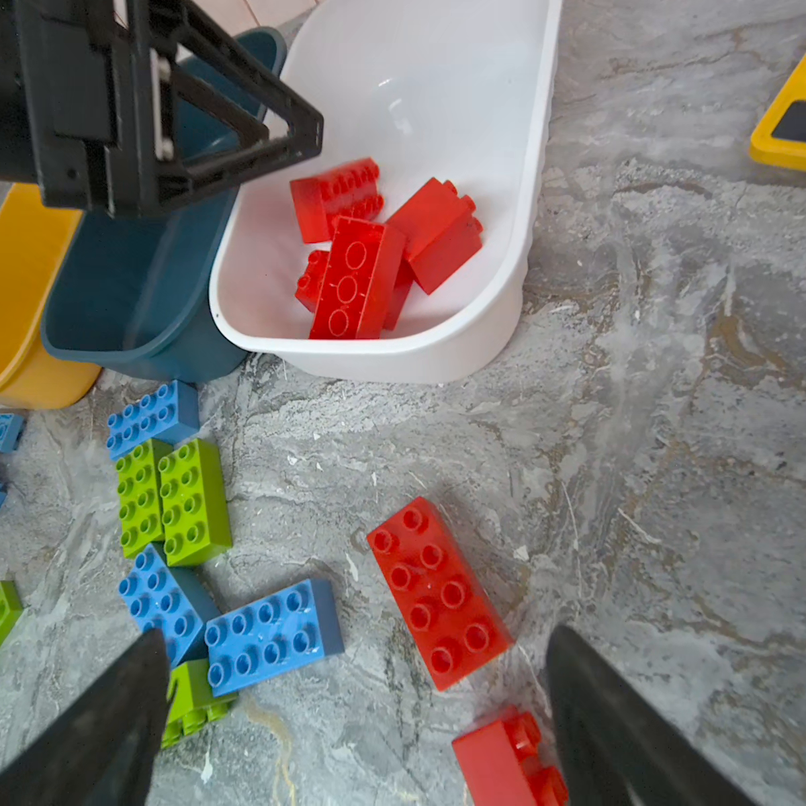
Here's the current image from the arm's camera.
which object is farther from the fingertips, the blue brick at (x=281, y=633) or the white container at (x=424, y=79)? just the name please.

white container

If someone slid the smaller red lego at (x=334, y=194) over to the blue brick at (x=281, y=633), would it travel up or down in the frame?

down

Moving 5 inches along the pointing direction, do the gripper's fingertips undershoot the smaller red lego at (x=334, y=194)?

Yes

